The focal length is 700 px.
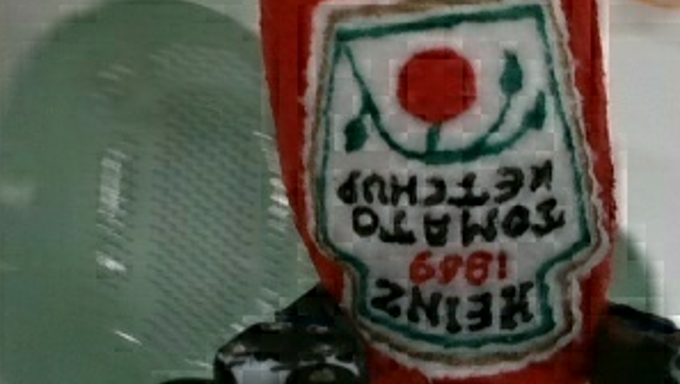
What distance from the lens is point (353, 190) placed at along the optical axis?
14.6cm

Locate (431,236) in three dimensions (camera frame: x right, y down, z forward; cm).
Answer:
(1.9, 0.9, 14.7)

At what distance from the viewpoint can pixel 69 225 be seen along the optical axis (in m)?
0.374

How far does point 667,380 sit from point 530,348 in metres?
0.034

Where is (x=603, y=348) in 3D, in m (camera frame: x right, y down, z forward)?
(0.056, 0.033, 0.152)

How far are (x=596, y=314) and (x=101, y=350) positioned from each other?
288 millimetres

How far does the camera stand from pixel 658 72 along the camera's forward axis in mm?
400

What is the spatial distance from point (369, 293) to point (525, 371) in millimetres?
38

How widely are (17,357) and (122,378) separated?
5.7 cm

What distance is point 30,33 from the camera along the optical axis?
37.6cm

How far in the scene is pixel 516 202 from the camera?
0.479 ft

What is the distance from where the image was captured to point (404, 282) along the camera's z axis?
14.8cm

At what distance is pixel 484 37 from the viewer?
13.9 cm

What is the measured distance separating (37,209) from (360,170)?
11.12 inches

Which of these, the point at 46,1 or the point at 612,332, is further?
the point at 46,1

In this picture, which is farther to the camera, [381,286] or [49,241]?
[49,241]

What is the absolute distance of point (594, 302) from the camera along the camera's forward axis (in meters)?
0.154

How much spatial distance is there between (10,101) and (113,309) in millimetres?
124

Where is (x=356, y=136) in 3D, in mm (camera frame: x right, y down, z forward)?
(3, -11, 144)

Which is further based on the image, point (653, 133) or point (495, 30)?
point (653, 133)

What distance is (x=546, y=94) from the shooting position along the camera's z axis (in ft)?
0.465
